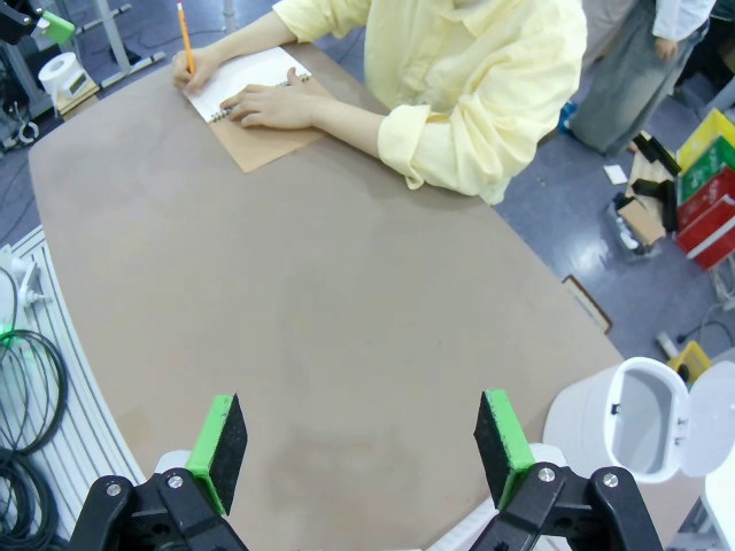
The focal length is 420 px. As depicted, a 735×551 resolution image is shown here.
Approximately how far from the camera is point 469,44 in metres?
0.580

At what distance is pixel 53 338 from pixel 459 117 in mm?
757

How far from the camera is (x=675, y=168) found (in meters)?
1.957

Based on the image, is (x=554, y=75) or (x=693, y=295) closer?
(x=554, y=75)

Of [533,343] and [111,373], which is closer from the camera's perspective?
[111,373]

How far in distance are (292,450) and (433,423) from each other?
165mm

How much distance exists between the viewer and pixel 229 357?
47.5cm

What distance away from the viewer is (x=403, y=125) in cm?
55.3

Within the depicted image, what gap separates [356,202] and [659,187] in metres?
2.111

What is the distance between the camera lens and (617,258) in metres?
1.713

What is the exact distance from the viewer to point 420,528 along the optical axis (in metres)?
0.413

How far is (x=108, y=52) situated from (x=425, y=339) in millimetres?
2850

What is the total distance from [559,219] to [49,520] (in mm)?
2040

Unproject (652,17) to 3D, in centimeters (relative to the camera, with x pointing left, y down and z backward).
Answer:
(-115.7, -109.0, -113.9)

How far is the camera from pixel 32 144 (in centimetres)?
167.6

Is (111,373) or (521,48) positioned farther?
(521,48)

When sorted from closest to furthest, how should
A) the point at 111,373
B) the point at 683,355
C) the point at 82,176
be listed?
1. the point at 111,373
2. the point at 82,176
3. the point at 683,355

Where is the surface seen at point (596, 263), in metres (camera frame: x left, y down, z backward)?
(-1.037, -0.106, -1.689)

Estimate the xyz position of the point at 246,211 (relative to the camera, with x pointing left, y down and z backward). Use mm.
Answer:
(168, -105, -559)

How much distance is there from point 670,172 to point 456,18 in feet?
7.408

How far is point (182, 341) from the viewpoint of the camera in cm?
47.6

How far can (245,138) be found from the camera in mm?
613

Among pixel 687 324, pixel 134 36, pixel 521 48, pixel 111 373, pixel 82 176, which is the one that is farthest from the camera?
pixel 134 36
